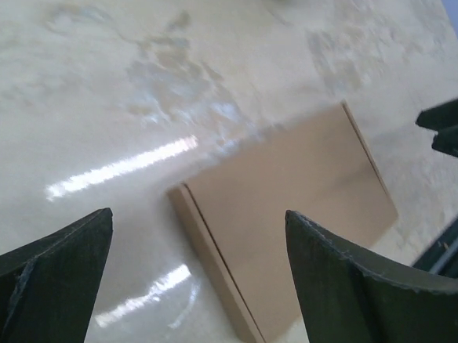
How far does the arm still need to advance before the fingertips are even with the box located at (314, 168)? I'd say 9.7 centimeters.
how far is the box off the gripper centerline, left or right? Roughly 9.7 centimeters to the right for the box.
